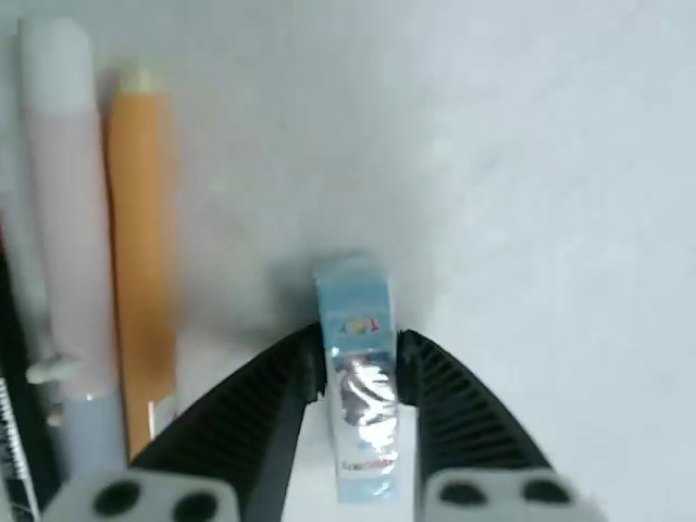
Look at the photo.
How far away does the point at (91, 504) sit from the point where this was shot? Answer: around 74 mm
Between the small blue eraser @ (361, 436) and the point at (86, 179), how far is it? Answer: around 91 mm
Does the gap between the lens and the small blue eraser @ (361, 436) exceed 200 mm? Return a boolean. Answer: false
What's the camera depth reading for the point at (51, 411)? Answer: around 120 mm
